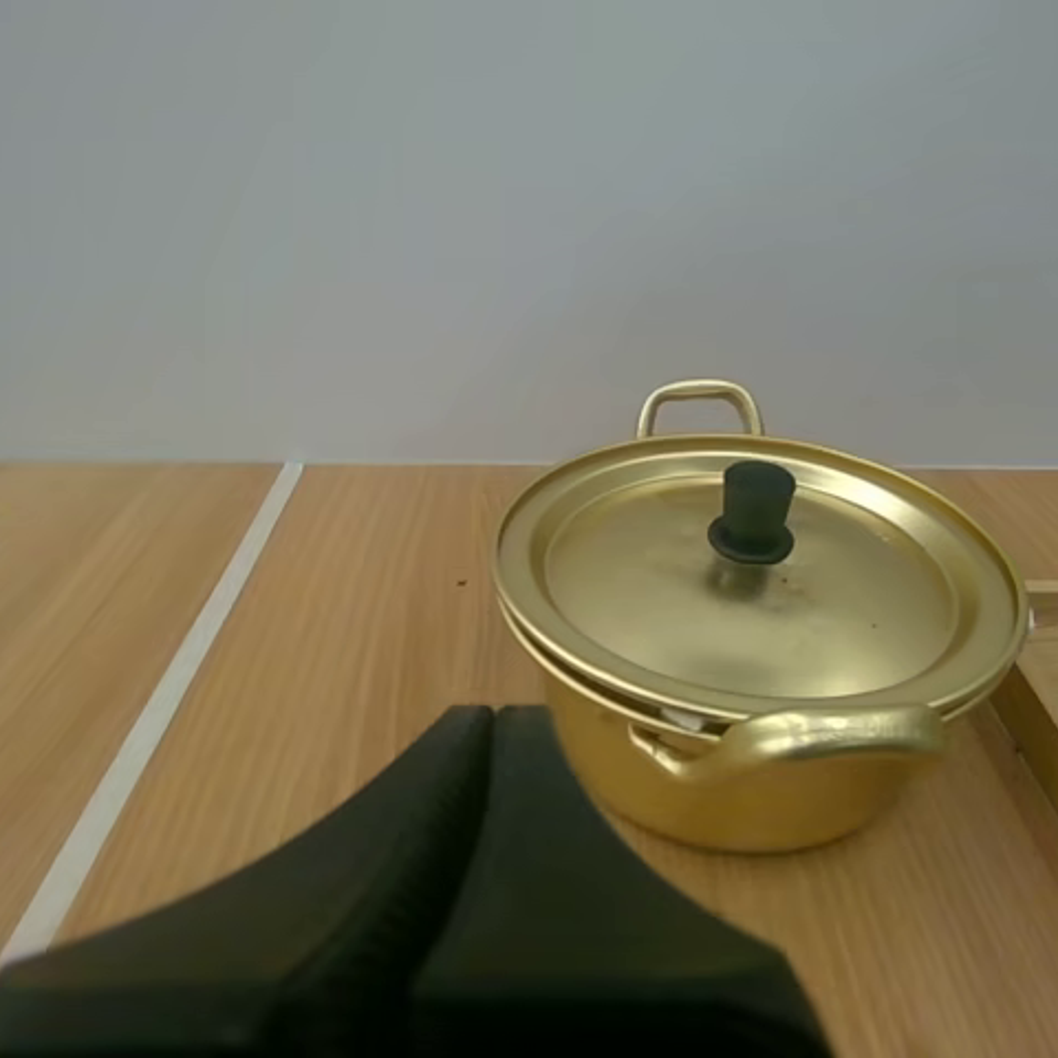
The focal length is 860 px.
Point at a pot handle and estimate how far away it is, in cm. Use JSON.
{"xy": [907, 732], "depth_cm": 19.0}
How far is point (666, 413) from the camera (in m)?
0.481
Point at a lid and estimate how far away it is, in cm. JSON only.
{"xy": [715, 574], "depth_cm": 27.0}
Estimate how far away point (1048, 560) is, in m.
0.418
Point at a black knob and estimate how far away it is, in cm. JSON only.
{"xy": [748, 534], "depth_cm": 27.3}
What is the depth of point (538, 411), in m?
0.478
